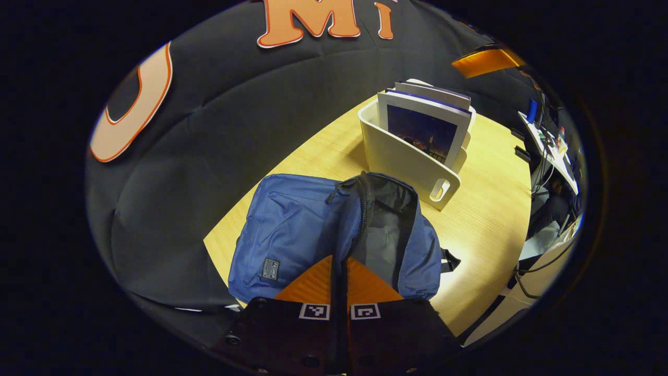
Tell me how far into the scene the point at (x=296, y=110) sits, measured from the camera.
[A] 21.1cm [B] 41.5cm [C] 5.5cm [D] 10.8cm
[B] 41.5cm
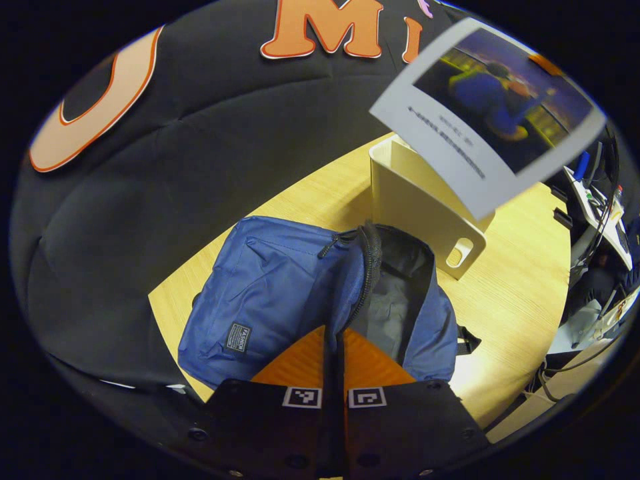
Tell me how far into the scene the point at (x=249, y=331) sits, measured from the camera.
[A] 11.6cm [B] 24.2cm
[B] 24.2cm
